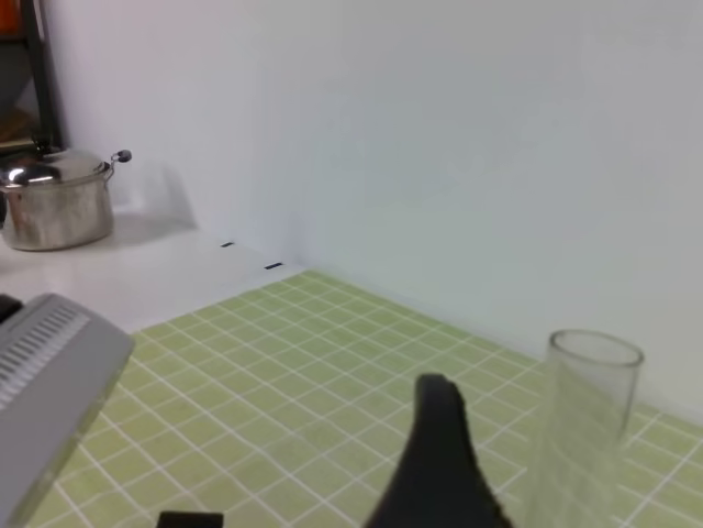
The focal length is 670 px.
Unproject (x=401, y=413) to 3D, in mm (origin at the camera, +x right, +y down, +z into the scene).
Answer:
(64, 136, 698)

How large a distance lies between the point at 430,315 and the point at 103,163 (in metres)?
0.732

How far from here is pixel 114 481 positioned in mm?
605

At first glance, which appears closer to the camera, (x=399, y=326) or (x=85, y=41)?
(x=399, y=326)

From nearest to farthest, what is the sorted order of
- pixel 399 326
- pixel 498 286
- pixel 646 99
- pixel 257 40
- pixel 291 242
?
pixel 646 99
pixel 498 286
pixel 399 326
pixel 257 40
pixel 291 242

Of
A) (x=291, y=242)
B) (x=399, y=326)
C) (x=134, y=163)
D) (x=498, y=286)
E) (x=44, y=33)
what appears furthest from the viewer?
(x=44, y=33)

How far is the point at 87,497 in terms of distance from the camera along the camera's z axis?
58.6cm

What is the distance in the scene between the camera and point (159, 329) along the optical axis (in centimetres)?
88.6

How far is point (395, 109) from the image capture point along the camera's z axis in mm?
854

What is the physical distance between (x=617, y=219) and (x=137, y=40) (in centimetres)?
96.7

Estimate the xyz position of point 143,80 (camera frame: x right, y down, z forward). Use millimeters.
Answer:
(-378, -388, 1295)

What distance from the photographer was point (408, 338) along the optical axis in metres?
0.853

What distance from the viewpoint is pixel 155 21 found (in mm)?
1205

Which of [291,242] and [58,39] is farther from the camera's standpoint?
[58,39]

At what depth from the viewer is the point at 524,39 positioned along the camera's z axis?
27.55 inches

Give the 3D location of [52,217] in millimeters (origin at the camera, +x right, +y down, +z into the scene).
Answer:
(-509, -116, 1192)

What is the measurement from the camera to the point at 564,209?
0.722 m

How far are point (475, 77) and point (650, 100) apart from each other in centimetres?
19.8

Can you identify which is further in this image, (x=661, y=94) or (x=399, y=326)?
(x=399, y=326)

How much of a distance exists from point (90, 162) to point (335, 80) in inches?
22.70

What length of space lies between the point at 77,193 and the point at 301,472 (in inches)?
31.63

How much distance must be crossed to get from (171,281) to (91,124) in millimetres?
655

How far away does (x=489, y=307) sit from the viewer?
836 millimetres
